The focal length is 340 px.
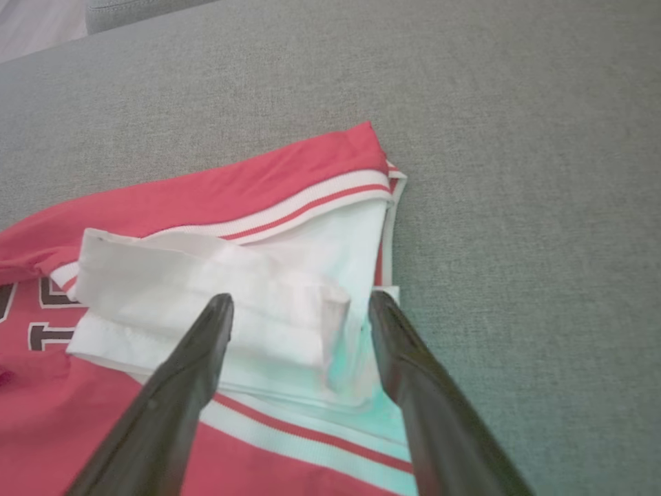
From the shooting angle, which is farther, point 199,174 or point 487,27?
point 487,27

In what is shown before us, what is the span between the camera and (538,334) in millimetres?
146

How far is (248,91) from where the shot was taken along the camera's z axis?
22.4cm

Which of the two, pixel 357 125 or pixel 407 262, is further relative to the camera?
pixel 357 125

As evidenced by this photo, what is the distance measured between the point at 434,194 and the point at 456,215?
0.015 m

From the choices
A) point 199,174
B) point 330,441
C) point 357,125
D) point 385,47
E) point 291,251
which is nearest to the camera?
point 330,441

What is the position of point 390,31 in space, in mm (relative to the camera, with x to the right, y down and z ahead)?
(40, -146, 243)

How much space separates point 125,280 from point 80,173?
11.8 cm

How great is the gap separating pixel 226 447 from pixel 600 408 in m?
0.147

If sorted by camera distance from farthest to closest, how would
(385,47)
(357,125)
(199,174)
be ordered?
(385,47) → (357,125) → (199,174)

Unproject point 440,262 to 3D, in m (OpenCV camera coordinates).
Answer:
(0.050, 0.007, 0.161)

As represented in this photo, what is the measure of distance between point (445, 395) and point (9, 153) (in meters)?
0.314

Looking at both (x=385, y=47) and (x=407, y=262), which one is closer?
(x=407, y=262)

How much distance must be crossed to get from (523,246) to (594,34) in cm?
16.7

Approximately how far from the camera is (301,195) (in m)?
0.164

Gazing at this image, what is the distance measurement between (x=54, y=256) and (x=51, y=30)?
1.514 metres

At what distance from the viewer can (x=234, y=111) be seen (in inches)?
8.49

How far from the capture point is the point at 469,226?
16.8 centimetres

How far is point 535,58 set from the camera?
0.718ft

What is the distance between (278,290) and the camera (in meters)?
0.137

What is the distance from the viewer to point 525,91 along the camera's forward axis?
0.676 ft

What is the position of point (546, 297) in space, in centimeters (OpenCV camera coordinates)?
(9.2, 2.1, 15.2)

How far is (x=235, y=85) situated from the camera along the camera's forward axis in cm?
22.9
